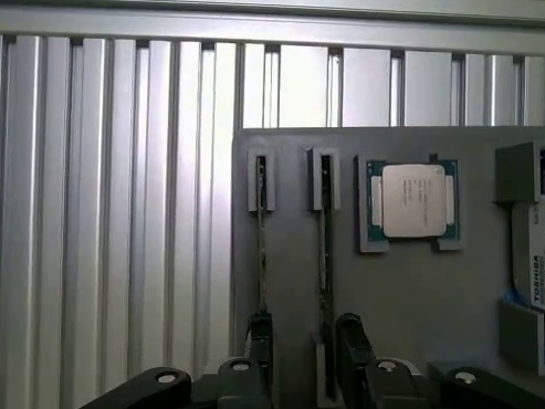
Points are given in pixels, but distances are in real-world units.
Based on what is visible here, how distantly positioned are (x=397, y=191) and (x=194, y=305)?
0.457 feet

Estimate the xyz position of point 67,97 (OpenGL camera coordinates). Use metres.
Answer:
(-0.126, 0.066, -0.265)

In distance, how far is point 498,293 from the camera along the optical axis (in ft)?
0.875

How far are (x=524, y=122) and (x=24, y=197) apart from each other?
0.317 meters

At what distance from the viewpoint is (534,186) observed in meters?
0.231

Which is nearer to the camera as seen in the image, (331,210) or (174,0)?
(331,210)

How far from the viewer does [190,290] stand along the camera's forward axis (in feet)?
0.874

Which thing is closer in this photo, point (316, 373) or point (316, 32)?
point (316, 373)

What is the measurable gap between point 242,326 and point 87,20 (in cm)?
21.1

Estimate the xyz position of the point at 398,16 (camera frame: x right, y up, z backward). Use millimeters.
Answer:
(81, 121, -277)

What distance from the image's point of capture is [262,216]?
25.1cm

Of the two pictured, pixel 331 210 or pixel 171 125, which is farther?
pixel 171 125

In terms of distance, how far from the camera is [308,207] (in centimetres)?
26.1

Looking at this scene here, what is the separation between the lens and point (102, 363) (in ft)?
0.860

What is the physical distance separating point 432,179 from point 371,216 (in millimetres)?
41

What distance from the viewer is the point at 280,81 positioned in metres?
0.272

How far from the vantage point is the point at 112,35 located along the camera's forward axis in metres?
0.268
